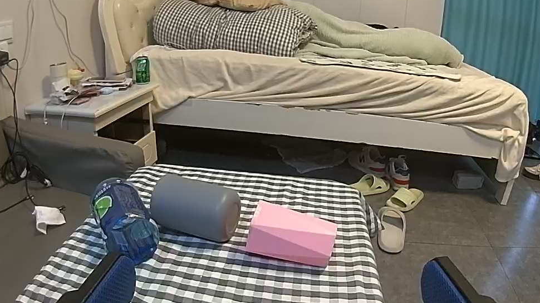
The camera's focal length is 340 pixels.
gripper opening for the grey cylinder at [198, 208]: 2.7 inches
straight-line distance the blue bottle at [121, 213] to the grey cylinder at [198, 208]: 3.7 inches
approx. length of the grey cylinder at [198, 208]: 4.5 inches
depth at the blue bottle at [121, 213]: 13.8 inches
